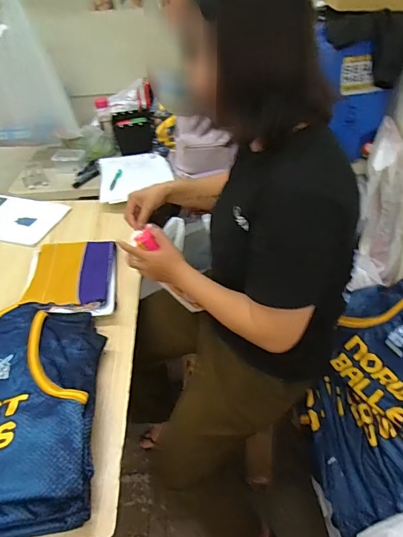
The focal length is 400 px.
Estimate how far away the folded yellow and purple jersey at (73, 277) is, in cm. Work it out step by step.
Edges: (20, 301), (115, 243)
True span: about 28.2 cm
Span in pixels = sqrt((115 - 20)^2 + (301 - 243)^2) = 111 px
Depth = focal length * true span / span in pixels = 400 * 28.2 / 111 = 101.6 cm
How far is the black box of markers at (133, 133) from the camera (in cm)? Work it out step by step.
Edges: (133, 111), (133, 155)
True span: about 16.8 cm
Span in pixels = 155 - 111 = 44 px
Depth = focal length * true span / span in pixels = 400 * 16.8 / 44 = 152.7 cm
